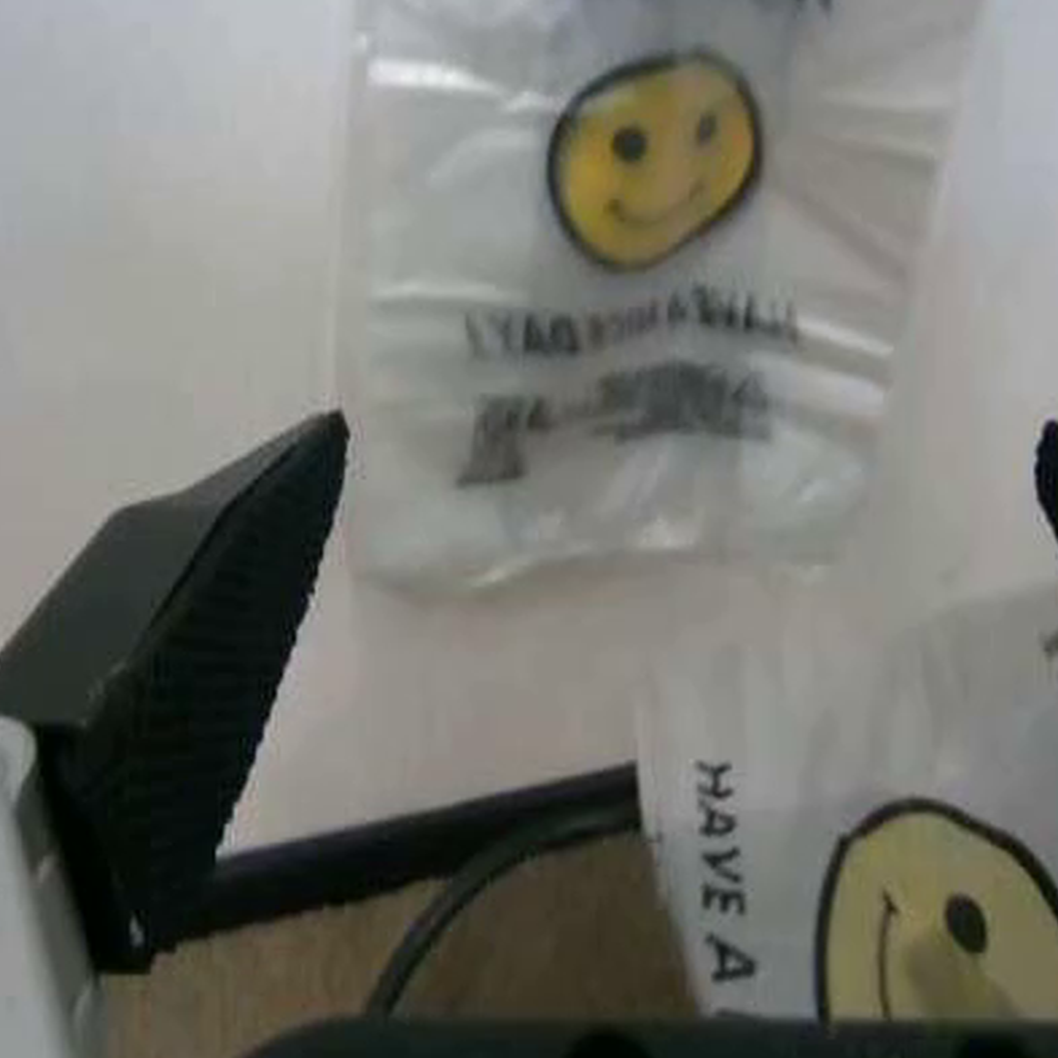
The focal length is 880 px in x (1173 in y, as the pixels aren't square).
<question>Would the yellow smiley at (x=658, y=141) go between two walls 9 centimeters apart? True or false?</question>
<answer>False</answer>
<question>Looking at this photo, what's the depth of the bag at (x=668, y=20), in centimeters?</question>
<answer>Looks like 40.9 centimeters.</answer>
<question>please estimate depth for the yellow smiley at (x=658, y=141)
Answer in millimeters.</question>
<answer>Depth: 433 millimeters.</answer>
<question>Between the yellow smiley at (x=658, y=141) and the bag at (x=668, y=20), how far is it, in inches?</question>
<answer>Around 1.7 inches, point to point.</answer>
